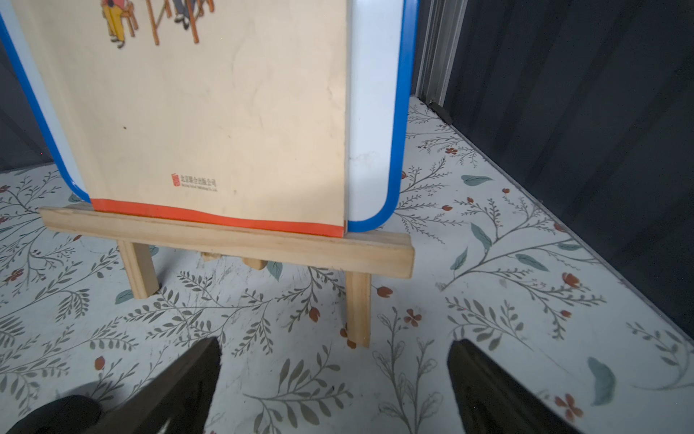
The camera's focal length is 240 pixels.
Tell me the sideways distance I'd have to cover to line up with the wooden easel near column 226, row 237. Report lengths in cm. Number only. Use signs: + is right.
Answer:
-6.3
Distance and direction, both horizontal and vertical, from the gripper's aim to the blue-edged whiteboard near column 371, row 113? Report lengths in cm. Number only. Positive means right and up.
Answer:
[1.5, 7.6]
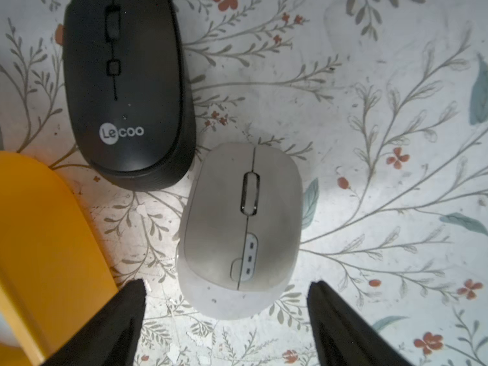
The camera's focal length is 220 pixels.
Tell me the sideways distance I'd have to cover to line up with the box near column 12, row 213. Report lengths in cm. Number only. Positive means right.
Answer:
-9.5
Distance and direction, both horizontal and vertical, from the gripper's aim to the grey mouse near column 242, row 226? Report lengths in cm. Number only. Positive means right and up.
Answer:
[0.6, 1.6]
